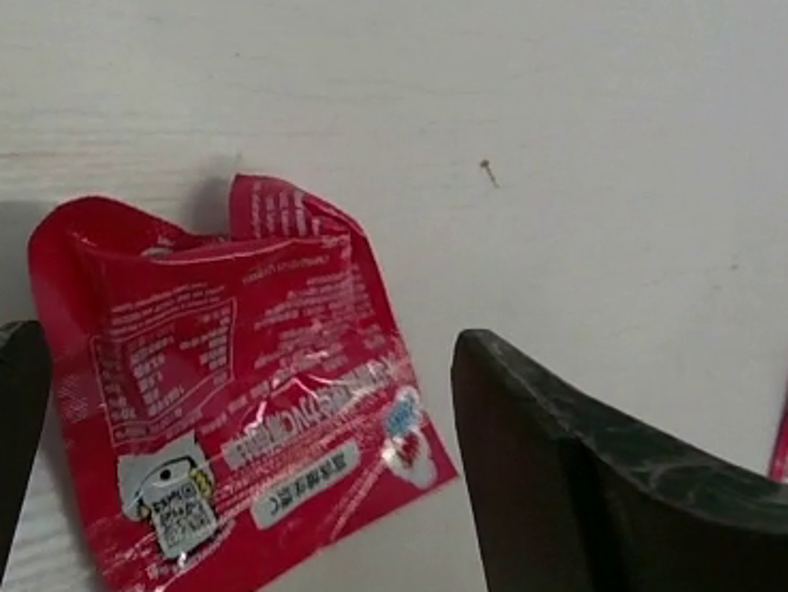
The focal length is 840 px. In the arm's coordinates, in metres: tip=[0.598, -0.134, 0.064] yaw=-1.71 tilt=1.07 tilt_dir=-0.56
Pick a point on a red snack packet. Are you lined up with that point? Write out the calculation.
Red snack packet: at (242, 415)
Going straight down, the gripper lands at: (176, 339)
Error right in the picture ≈ 0.018 m
Error up in the picture ≈ -0.018 m
Picture right, in the arm's axes = (cos(yaw), sin(yaw)) = (cos(-1.71), sin(-1.71)) = (-0.139, -0.990)
Picture up, in the arm's axes = (-sin(yaw), cos(yaw)) = (0.990, -0.139)
Move = error right * picture right + error up * picture up = 0.018 * (-0.139, -0.990) + (-0.018) * (0.990, -0.139) = (-0.020, -0.015) m
Goal = tip + move = (0.598, -0.134) + (-0.020, -0.015) = (0.578, -0.149) m
Length of the move = sqrt((-0.020)^2 + (-0.015)^2) = 0.025 m
Lined up (within 0.02 m)? 0.025 >= 0.02, so no
